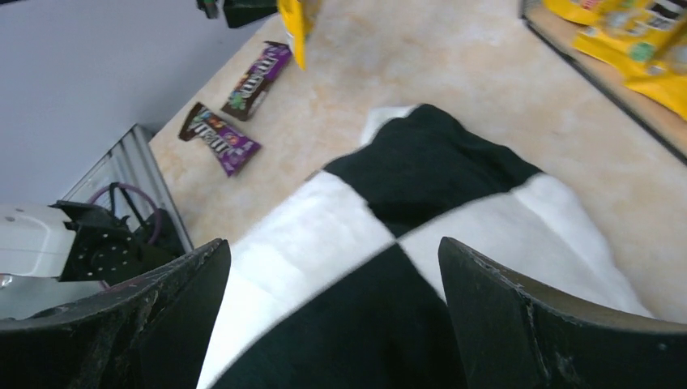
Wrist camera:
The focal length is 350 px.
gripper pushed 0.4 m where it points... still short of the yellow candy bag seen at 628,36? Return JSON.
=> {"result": false}
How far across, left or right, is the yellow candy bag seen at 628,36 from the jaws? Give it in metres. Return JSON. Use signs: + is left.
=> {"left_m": -0.248}
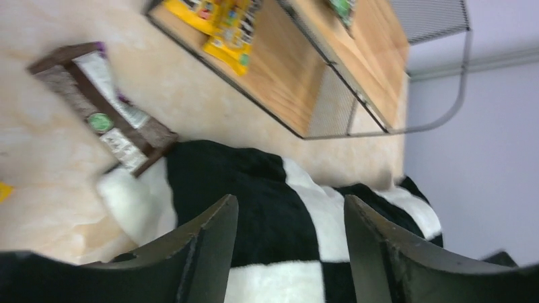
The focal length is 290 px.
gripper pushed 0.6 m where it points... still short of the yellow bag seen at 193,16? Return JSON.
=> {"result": false}
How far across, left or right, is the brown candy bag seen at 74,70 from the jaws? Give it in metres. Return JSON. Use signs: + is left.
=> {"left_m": 0.190}
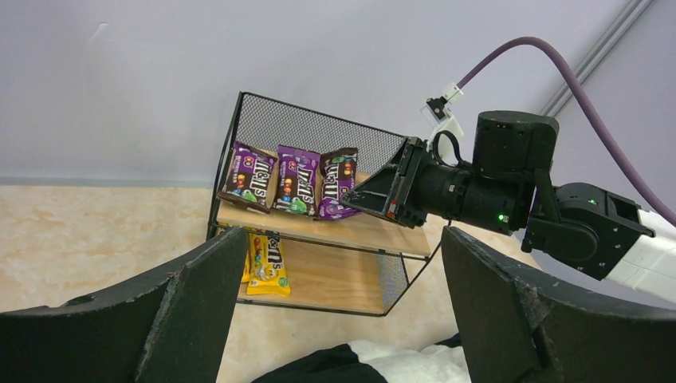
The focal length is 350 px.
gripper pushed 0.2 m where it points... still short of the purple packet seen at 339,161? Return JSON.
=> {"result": true}
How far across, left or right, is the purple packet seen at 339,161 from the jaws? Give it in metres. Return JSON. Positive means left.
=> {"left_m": 0.007}
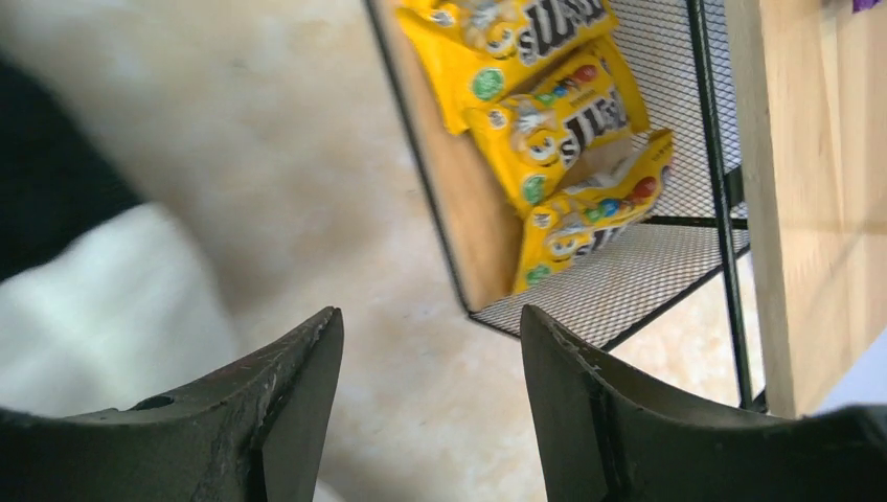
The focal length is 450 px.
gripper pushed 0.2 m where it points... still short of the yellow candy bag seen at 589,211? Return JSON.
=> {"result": false}
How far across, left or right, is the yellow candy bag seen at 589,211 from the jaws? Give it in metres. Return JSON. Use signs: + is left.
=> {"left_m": -0.081}
